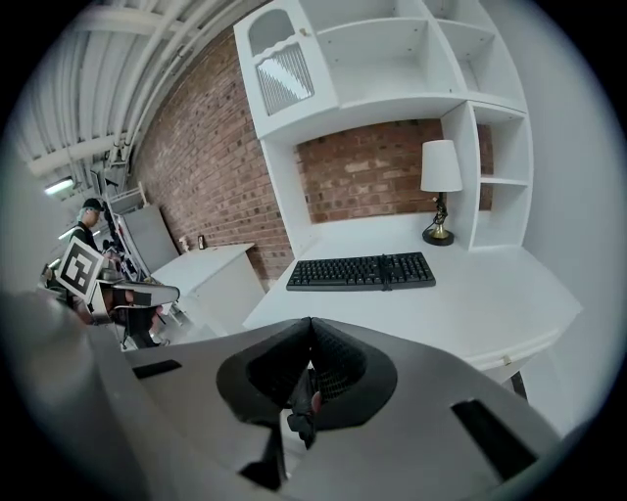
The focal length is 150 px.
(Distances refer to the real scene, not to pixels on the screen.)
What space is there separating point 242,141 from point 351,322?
110.2 centimetres

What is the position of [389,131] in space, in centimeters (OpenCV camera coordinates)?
(34.8, -53.7, 53.3)

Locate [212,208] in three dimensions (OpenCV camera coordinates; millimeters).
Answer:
(-881, -339, 1114)

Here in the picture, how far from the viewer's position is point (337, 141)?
630 millimetres

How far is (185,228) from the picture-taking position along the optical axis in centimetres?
140.2

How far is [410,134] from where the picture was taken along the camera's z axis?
0.505 meters

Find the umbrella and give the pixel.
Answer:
[297, 418]

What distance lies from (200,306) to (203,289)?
0.153m

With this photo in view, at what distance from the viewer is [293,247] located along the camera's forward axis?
64.3 centimetres

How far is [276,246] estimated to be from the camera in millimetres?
1067

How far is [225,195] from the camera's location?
39.45 inches

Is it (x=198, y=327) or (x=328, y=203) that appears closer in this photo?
(x=328, y=203)

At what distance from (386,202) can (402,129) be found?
1.184 feet

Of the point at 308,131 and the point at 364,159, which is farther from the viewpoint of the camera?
the point at 364,159

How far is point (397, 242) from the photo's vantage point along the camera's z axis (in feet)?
1.884

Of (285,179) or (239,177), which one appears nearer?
(285,179)

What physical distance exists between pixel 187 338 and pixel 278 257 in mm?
1395

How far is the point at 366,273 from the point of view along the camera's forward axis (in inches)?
16.07
